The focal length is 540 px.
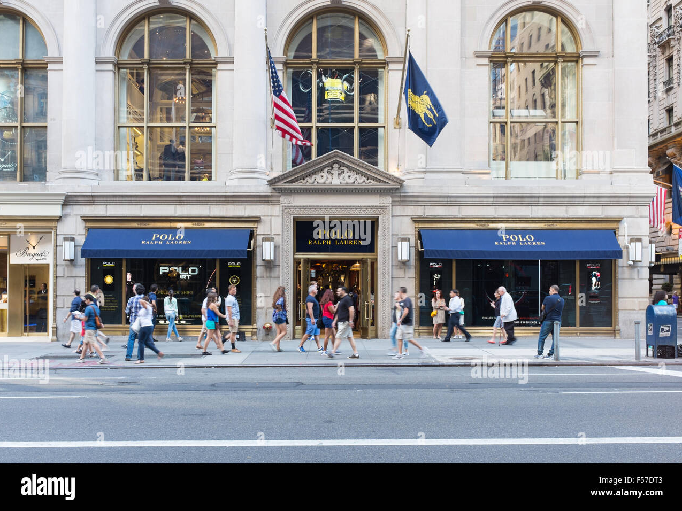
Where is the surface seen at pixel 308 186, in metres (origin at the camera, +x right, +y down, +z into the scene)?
(-1.14, -2.44, 19.28)

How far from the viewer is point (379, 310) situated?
19451 mm

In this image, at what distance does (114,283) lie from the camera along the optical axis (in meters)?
19.7

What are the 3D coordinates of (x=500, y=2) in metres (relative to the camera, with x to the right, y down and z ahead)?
(5.91, -9.35, 20.10)

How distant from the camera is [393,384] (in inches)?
437

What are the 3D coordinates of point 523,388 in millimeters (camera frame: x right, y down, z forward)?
(3511, 2551, 10432)

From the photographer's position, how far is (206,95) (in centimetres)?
2054

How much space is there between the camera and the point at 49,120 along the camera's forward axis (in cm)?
2028

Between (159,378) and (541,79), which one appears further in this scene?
(541,79)

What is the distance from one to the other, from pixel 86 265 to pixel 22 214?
9.40ft

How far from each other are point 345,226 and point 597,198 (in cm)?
911

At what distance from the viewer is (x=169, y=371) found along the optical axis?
13287 millimetres

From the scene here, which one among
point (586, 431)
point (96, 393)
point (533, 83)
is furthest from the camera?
point (533, 83)

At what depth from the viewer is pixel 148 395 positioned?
9.90m

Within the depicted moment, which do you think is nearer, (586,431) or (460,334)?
(586,431)

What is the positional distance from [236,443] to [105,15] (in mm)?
19301

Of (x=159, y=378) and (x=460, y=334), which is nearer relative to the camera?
(x=159, y=378)

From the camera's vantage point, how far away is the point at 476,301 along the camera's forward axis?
19.6 meters

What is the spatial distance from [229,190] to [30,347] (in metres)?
8.37

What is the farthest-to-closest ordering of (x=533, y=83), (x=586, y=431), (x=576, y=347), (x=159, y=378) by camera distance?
(x=533, y=83), (x=576, y=347), (x=159, y=378), (x=586, y=431)

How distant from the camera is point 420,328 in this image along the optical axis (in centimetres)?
1953

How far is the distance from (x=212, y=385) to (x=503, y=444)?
6.49 meters

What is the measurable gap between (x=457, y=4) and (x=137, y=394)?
17.3m
